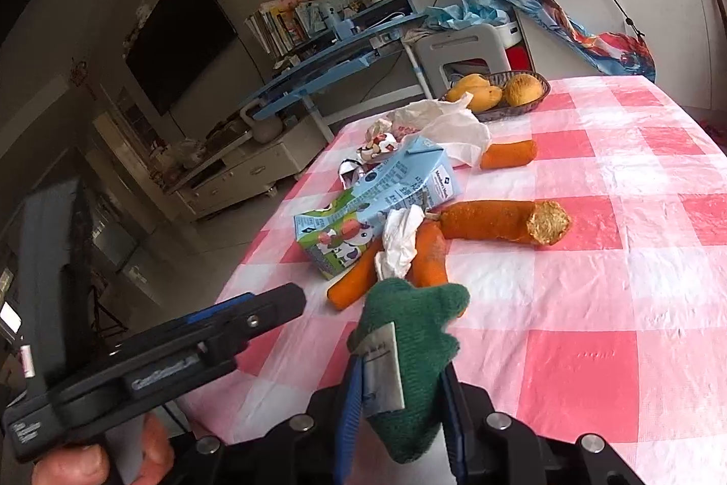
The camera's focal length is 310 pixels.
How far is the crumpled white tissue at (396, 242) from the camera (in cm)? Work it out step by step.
Physical size ≈ 2.1 cm
Opposite edges: (381, 238), (415, 248)
Size in the image = √((415 − 381)² + (248 − 238)²) = 35 px
Depth = focal length × physical size ÷ size in the image = 310 × 2.1 ÷ 35 = 18.6 cm
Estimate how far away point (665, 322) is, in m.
0.11
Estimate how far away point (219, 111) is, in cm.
165.9
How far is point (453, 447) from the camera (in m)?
0.07
